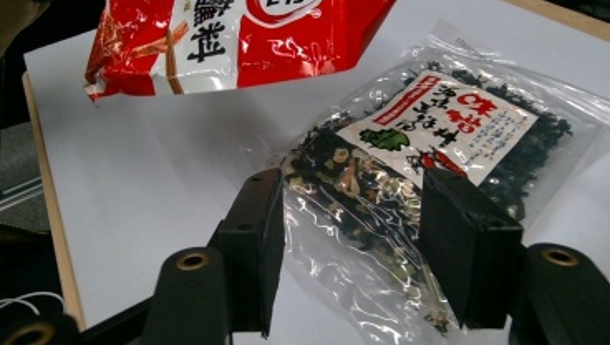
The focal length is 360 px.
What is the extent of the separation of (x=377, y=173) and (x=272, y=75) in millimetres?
93

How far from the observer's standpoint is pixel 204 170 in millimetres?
292

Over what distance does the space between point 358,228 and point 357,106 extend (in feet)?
0.393

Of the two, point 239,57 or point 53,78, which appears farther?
point 53,78

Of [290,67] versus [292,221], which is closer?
[290,67]

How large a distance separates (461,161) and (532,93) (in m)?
0.112

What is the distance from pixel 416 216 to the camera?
0.703ft

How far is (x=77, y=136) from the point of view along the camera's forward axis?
0.341m

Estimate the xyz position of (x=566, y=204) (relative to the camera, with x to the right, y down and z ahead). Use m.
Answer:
(0.177, 0.022, 0.234)

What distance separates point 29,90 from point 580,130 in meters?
0.532

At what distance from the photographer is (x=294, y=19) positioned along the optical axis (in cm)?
19.9

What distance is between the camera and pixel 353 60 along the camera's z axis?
0.176m

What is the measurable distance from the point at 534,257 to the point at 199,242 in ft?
0.719

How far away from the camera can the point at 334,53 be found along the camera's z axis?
183 millimetres

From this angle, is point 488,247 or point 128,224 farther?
point 128,224

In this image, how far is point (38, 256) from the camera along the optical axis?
1.209 ft

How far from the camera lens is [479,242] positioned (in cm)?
6.7

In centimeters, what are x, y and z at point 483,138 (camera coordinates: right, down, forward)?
(12.7, -2.4, 25.0)

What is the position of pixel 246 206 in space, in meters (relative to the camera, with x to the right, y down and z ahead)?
(-0.013, 0.008, 0.084)

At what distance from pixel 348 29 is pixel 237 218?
132mm

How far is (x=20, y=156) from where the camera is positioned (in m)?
1.339

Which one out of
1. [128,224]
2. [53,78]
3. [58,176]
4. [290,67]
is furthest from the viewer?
[53,78]

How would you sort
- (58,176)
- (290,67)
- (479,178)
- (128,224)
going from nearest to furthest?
(290,67), (479,178), (128,224), (58,176)
